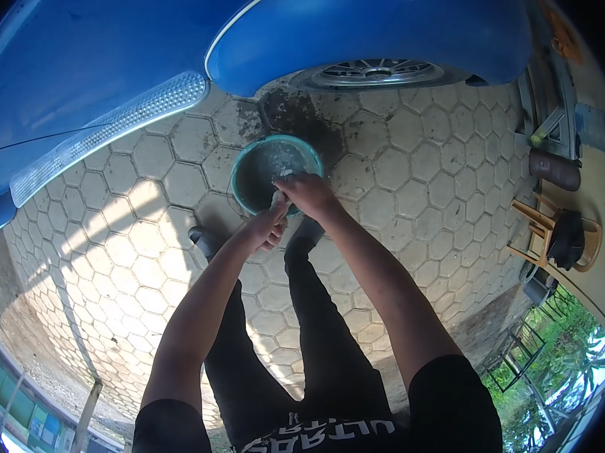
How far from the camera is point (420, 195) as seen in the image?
1.083 m

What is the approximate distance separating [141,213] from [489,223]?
2.086 meters

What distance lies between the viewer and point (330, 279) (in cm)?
118.8

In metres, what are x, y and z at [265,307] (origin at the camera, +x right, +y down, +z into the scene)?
(-0.201, 0.441, 1.202)

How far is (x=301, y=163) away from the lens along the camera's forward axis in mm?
844

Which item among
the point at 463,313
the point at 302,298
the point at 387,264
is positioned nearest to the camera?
the point at 387,264

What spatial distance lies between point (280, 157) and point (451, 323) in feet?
6.262

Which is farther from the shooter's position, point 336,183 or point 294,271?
point 336,183

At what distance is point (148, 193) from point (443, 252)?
164.0 cm

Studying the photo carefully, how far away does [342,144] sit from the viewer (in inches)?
36.77

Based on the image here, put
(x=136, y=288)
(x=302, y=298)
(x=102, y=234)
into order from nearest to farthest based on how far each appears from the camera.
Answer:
(x=302, y=298) → (x=102, y=234) → (x=136, y=288)

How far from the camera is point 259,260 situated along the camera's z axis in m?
1.099

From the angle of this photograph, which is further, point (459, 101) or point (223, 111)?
point (459, 101)

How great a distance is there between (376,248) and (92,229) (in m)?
1.297

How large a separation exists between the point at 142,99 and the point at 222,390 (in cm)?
86.4

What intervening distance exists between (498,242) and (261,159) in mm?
1785

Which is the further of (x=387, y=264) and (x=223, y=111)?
(x=223, y=111)

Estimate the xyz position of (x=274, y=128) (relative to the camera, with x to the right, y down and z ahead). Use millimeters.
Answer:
(-106, -396, 873)

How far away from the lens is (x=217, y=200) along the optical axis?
94.1 centimetres

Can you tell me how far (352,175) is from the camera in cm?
99.2

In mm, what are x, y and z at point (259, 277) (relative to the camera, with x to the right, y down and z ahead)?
(-212, 252, 1123)

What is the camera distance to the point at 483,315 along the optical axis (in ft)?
5.742

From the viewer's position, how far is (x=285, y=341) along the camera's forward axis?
4.361 ft
